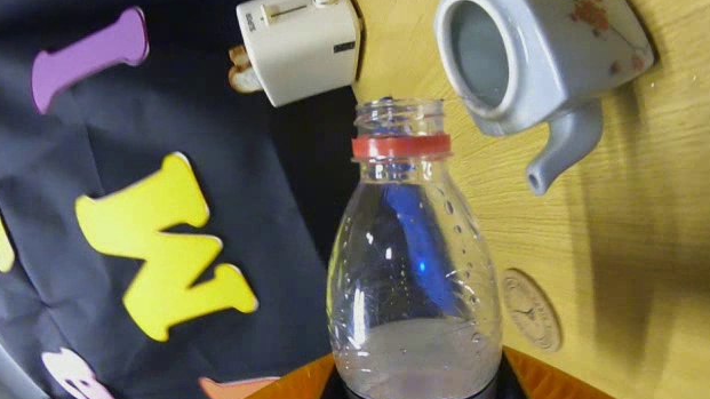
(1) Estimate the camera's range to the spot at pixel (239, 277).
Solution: 63.1cm
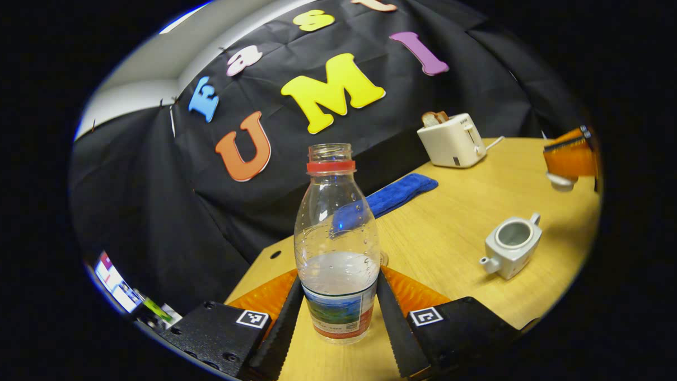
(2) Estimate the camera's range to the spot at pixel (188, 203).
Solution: 66.5cm
